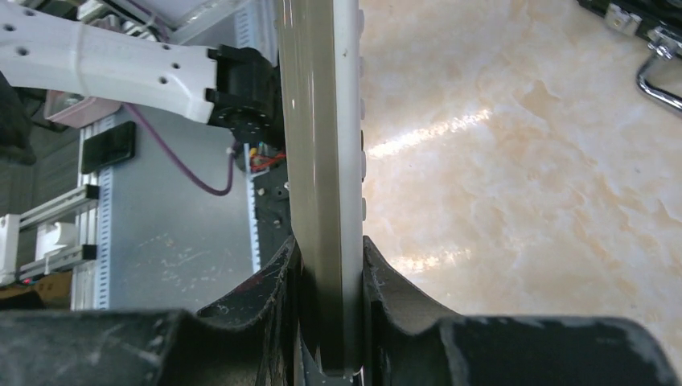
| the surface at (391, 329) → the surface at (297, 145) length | 0.061 m. |
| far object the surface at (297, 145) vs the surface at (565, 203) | The surface at (565, 203). |
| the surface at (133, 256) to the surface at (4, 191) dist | 3.491 m. |
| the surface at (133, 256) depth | 0.612 m. |
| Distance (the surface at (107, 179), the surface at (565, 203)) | 0.773 m. |
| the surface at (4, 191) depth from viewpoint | 2.987 m. |
